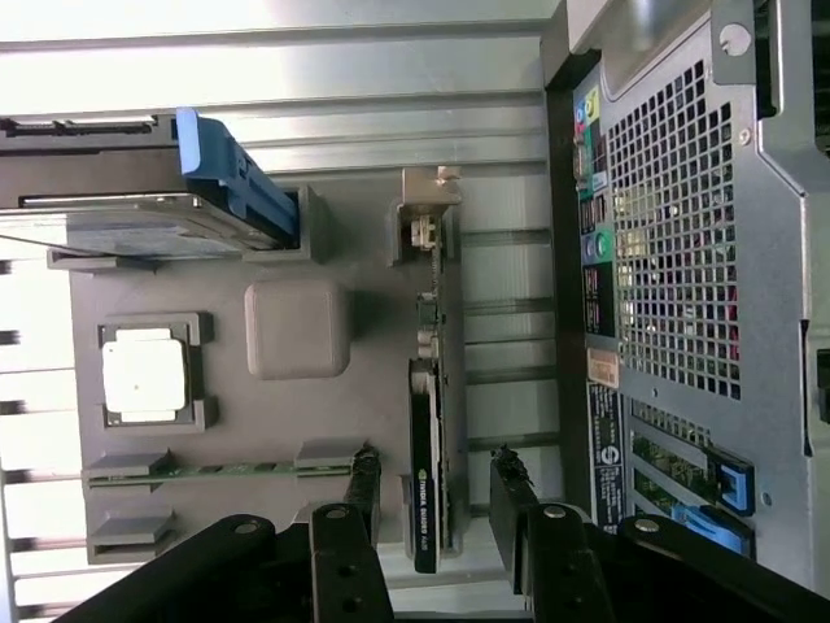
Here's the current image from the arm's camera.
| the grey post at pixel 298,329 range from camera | 14.7 centimetres |
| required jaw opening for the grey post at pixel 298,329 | 3.0 centimetres |
